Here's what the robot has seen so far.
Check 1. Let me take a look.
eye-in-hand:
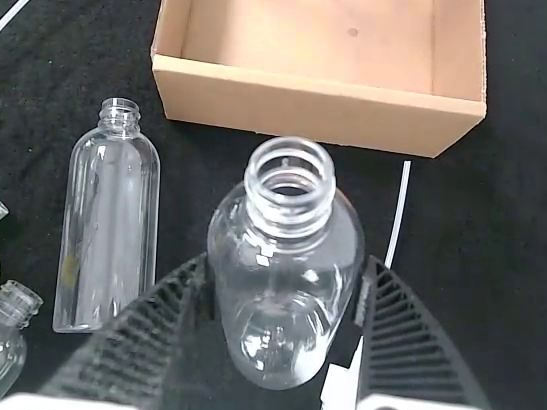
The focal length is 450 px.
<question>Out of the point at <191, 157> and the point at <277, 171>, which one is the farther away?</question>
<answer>point at <191, 157></answer>
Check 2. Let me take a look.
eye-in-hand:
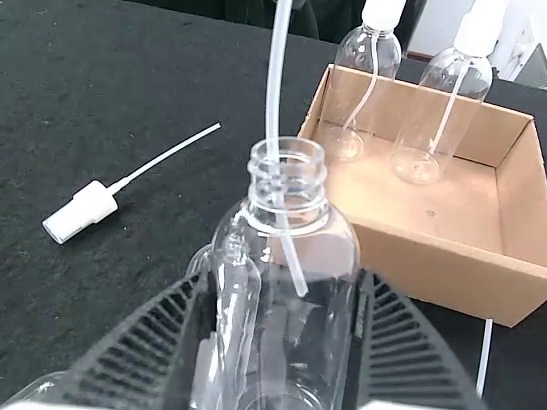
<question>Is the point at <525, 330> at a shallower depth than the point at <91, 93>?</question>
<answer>yes</answer>
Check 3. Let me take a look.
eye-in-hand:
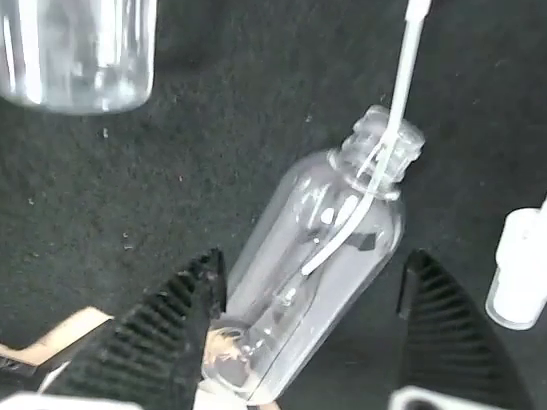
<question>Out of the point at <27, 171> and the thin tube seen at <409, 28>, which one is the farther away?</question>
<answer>point at <27, 171></answer>
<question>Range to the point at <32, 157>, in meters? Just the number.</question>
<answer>0.157</answer>
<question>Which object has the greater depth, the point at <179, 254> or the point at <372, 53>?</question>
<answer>point at <179, 254></answer>
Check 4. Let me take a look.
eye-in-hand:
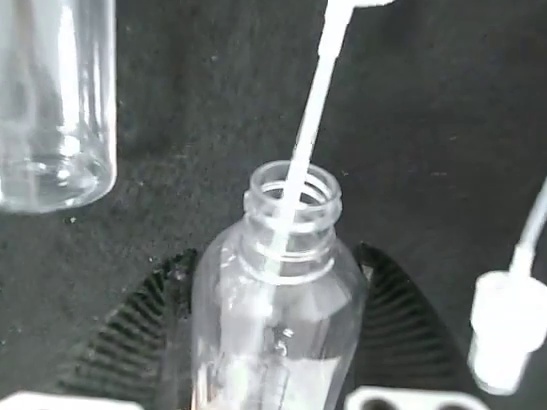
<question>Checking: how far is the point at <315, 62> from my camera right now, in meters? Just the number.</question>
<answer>0.129</answer>
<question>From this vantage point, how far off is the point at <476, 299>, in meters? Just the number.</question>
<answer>0.164</answer>
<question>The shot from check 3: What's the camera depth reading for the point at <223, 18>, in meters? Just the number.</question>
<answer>0.131</answer>
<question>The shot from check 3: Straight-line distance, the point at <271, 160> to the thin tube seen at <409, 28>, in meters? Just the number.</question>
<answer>0.057</answer>
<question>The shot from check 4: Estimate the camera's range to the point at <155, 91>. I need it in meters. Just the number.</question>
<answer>0.132</answer>
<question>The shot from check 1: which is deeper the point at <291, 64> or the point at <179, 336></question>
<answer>point at <291, 64></answer>
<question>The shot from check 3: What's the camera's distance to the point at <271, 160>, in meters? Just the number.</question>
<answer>0.153</answer>
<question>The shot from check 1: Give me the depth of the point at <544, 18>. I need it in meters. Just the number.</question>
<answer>0.280</answer>
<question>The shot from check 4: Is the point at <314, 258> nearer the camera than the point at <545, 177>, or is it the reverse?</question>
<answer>point at <314, 258></answer>
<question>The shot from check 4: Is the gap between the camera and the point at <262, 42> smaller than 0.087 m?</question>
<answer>no</answer>
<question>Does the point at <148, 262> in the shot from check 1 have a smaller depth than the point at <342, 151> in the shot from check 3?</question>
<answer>no</answer>
